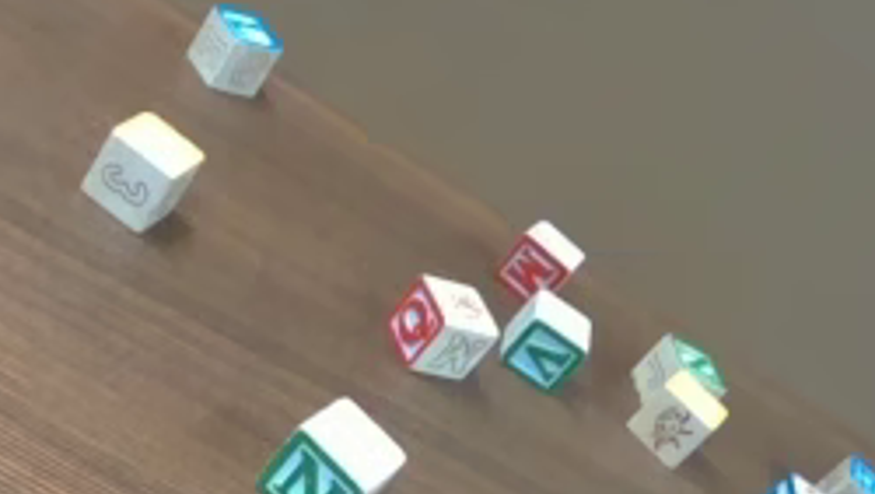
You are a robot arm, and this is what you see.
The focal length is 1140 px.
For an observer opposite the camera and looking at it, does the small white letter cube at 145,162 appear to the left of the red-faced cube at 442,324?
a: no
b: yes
a

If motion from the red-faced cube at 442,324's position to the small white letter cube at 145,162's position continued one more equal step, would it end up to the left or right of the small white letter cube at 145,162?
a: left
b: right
a

